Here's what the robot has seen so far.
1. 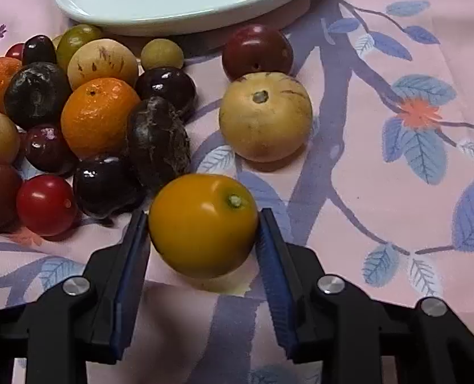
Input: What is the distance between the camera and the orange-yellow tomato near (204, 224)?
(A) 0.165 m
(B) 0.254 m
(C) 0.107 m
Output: C
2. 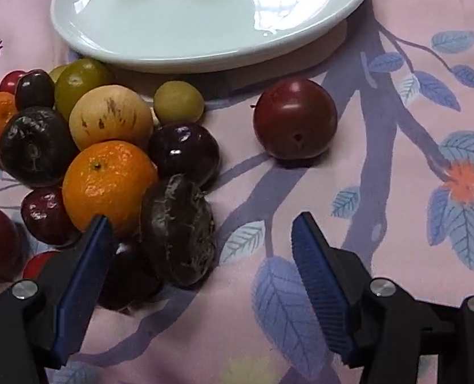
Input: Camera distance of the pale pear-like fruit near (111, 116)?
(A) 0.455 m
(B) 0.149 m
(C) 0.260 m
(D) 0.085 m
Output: B
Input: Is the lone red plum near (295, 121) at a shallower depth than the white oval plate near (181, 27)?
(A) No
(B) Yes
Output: B
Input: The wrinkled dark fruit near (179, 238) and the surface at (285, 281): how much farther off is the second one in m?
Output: 0.021 m.
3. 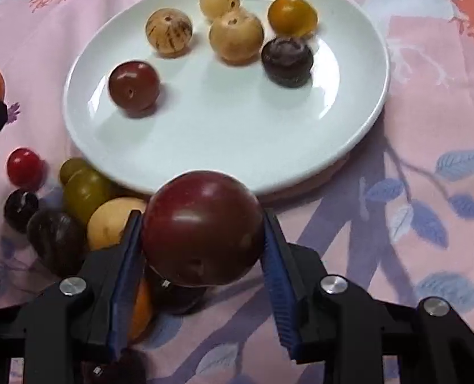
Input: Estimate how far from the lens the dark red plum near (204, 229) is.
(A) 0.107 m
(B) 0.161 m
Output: A
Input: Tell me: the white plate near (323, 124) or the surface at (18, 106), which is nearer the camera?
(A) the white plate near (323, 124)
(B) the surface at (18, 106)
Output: A
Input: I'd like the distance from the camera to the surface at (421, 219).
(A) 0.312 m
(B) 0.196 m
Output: B
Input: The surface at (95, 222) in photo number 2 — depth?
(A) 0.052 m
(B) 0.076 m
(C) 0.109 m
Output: C
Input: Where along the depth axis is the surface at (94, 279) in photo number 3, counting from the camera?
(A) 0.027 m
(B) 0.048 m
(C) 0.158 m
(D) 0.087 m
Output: D
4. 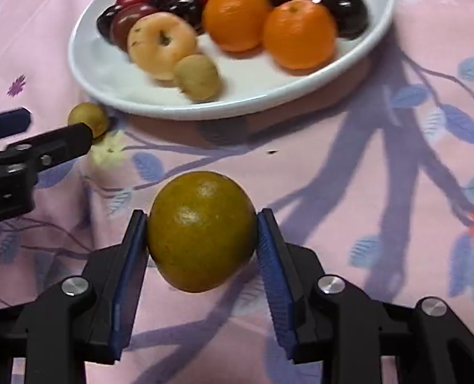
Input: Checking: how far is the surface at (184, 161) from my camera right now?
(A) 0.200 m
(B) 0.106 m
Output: A
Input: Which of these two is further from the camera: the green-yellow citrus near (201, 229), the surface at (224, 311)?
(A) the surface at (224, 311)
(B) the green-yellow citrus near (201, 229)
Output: A
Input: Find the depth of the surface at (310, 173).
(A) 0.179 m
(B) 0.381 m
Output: A
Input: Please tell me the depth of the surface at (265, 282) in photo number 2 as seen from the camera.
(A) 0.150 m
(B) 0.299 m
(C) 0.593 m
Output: A
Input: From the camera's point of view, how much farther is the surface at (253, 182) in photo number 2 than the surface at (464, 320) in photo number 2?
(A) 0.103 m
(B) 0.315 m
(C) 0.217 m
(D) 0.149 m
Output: A
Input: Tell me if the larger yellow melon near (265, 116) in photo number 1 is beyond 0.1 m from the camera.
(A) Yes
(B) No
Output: A
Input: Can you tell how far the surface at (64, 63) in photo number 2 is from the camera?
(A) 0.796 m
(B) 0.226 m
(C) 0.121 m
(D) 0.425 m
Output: B
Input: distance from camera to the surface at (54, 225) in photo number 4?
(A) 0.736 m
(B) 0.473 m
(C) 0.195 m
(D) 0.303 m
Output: C
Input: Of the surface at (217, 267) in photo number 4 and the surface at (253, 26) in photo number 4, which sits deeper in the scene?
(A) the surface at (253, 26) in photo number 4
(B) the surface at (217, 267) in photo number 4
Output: A
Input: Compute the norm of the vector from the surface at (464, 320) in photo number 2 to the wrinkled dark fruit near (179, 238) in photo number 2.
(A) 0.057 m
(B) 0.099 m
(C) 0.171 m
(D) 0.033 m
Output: B
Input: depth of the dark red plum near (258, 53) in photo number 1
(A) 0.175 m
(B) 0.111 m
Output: A
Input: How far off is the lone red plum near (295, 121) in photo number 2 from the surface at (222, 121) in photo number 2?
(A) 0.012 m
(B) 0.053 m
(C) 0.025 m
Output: B
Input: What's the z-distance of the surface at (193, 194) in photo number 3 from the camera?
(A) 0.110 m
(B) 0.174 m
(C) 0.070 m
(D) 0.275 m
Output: A
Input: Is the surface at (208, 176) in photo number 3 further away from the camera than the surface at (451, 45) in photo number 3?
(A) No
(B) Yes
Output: A
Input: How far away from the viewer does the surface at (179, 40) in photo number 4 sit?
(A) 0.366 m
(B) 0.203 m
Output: B
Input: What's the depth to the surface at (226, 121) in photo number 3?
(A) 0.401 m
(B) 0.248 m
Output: B
